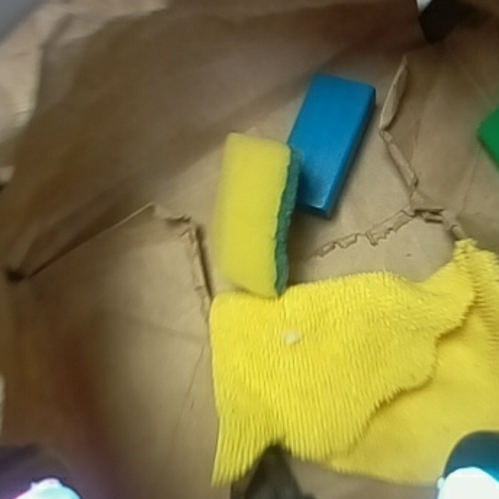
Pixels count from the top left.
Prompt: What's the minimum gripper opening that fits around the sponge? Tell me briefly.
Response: Measured across, the sponge comes to 1.3 in.

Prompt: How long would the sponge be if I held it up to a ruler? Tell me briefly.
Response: In real life, the sponge is about 2.5 in long.

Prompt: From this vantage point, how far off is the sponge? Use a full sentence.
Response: By my estimate, the sponge is 7.6 in from the camera.

